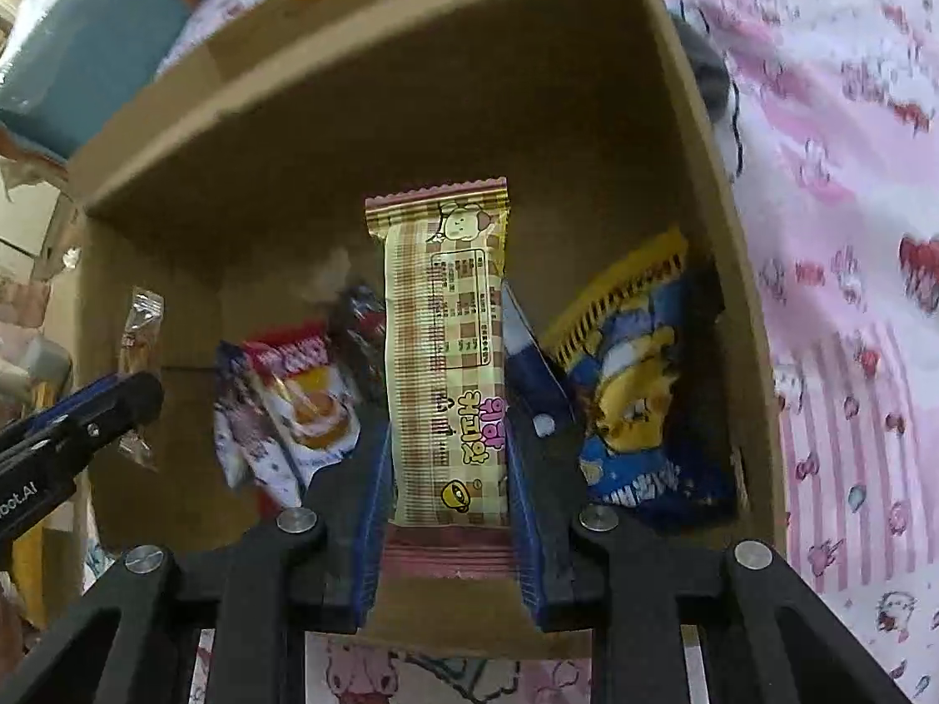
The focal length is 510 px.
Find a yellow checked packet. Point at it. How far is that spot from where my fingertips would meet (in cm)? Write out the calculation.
Where the fingertips would meet: at (451, 434), depth ≈ 12.9 cm
Yellow checked packet: at (442, 237), depth ≈ 12.8 cm
Ahead = object depth − fingertip depth = 12.8 − 12.9 = -0.1 cm
Right of the fingertips ≈ -0.2 cm
Down from the fingertips ≈ -5.0 cm
Total distance = √(ahead² + right² + down²) = √((-0.1)² + (-0.2)² + (-5.0)²) = 5.0 cm
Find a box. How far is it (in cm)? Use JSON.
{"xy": [502, 34], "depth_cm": 15.1}
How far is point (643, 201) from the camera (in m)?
0.205
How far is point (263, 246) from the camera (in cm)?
29.5
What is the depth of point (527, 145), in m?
0.227
